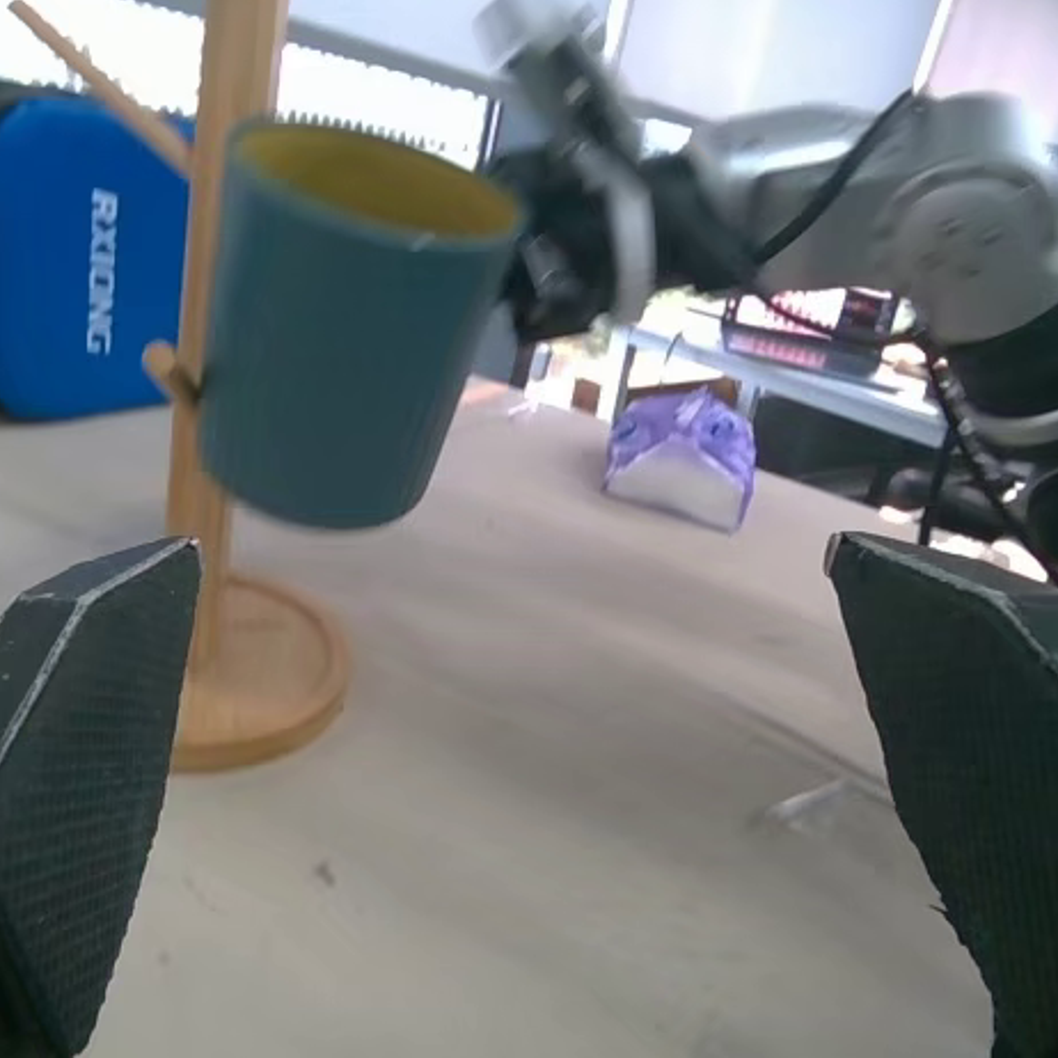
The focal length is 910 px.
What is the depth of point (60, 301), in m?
0.486
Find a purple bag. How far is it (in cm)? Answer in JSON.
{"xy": [681, 449], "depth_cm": 58.4}
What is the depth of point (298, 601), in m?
0.384
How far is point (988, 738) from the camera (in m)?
0.071
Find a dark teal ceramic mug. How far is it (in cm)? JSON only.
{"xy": [360, 250], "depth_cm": 20.6}
